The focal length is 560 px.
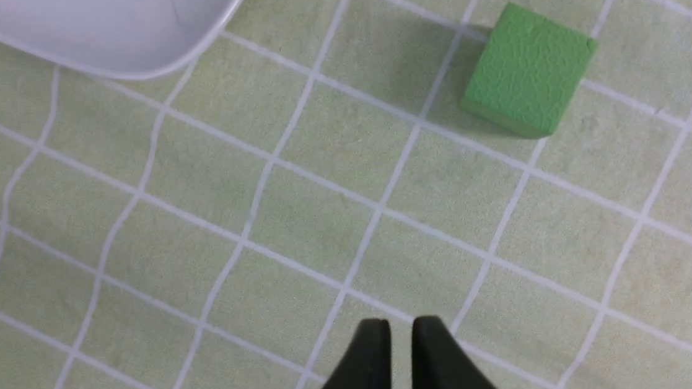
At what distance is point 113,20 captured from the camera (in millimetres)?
249

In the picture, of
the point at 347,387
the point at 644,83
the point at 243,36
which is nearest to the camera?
the point at 347,387

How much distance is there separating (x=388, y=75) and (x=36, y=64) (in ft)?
0.51

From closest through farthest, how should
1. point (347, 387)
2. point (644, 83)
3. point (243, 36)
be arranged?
1. point (347, 387)
2. point (644, 83)
3. point (243, 36)

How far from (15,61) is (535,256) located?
243 millimetres

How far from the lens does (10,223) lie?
0.26 meters

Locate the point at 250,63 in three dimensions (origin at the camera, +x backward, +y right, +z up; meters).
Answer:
(-0.245, -0.041, 0.056)

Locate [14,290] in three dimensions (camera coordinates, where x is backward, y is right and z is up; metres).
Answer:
(-0.264, -0.151, -0.044)

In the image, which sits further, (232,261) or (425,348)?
(232,261)

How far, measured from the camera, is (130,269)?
25.5 cm

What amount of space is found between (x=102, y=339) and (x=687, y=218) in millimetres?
257

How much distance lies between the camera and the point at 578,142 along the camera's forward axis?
227 millimetres

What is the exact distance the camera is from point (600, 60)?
0.23 metres

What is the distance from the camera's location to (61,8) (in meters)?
0.25

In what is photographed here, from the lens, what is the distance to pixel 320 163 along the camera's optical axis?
0.24 meters

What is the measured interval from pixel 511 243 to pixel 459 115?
5.8 centimetres

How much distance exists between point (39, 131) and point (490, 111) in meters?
0.20

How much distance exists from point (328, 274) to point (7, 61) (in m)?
0.17

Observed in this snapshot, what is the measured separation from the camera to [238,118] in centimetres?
24.6

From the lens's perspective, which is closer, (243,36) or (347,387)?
(347,387)

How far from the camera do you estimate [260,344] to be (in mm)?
248

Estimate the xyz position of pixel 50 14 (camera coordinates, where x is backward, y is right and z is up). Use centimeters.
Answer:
(-25.2, -12.7, 7.7)
